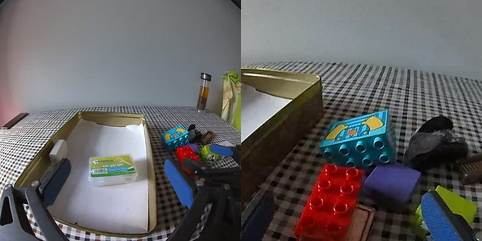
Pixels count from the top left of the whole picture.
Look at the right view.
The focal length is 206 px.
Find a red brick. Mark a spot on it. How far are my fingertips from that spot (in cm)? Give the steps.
Where the fingertips would meet: at (348, 191), depth ~ 12.9 cm
Red brick: at (332, 206), depth ~ 12.4 cm
Ahead = object depth - fingertip depth = 12.4 - 12.9 = -0.5 cm
Right of the fingertips ~ -1.0 cm
Down from the fingertips ~ 0.9 cm
Straight-line distance = sqrt(ahead**2 + right**2 + down**2) = sqrt((-0.5)**2 + (-1.0)**2 + 0.9**2) = 1.4 cm
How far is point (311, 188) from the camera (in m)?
0.180
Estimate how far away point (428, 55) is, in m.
0.403
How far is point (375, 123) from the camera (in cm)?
17.7
